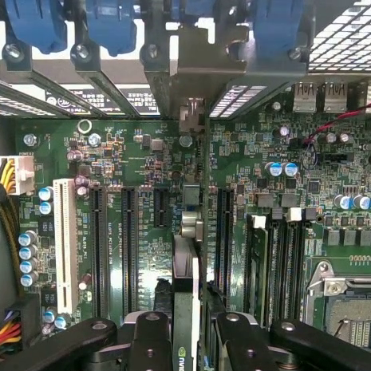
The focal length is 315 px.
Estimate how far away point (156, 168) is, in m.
0.20
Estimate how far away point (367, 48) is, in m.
0.12
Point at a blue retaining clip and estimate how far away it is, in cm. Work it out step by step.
Pixel: (109, 29)
Opposite edges: (89, 28), (136, 28)
Size in the image = 136 - 89 = 47 px
Physical size: about 1.2 cm
Depth = focal length * physical size / size in the image = 315 * 1.2 / 47 = 8.0 cm
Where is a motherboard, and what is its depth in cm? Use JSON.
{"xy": [156, 172], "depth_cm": 20.2}
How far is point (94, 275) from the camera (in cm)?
20.8
